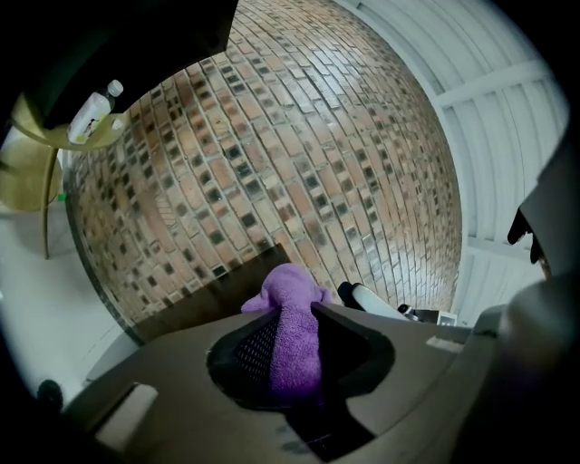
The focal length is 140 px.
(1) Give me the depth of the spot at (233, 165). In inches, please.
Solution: approx. 15.2 in
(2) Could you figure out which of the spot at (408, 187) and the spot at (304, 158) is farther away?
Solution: the spot at (408, 187)
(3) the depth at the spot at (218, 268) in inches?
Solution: approx. 16.9 in
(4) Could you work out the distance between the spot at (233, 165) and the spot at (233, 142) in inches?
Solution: approx. 3.1 in
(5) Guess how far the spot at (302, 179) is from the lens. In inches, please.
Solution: approx. 17.2 in
